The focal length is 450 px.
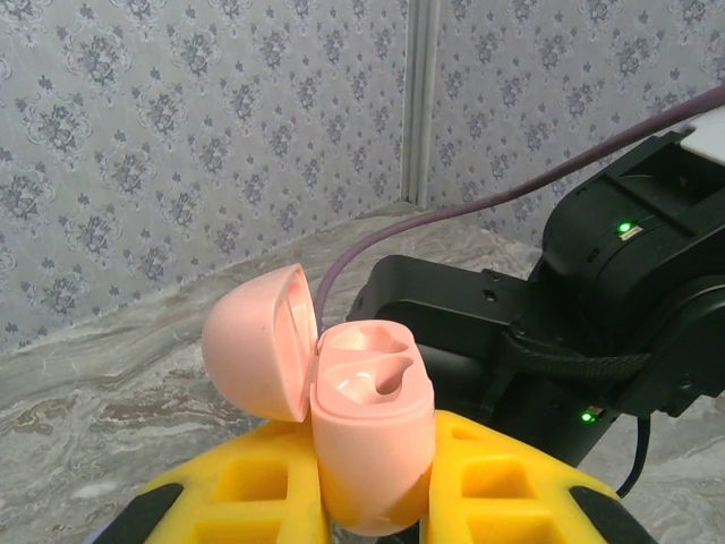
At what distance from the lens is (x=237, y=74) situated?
2.006ft

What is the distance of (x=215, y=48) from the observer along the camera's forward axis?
22.81 inches

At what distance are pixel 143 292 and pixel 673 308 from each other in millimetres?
636

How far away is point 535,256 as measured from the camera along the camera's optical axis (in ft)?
2.349

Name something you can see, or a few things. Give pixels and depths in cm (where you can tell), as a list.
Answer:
- lilac cable [489,203]
- charging case [368,441]: 6.3 cm

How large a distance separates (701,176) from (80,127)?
0.581 m

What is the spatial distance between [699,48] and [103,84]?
0.730 metres

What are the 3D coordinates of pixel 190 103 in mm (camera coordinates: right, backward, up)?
(-233, -581, 222)

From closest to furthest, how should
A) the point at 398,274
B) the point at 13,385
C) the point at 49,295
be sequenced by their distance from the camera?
the point at 398,274 < the point at 13,385 < the point at 49,295

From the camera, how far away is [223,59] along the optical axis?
0.592 metres

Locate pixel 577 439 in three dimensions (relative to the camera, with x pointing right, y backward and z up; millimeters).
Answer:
(89, -188, -71)

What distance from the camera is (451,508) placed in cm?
5.8

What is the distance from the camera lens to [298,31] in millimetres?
655

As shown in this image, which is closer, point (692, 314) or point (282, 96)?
point (692, 314)

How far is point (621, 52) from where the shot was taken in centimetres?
62.0

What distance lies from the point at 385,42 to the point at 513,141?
0.285 meters

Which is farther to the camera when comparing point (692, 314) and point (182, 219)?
point (182, 219)

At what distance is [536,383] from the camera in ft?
0.603
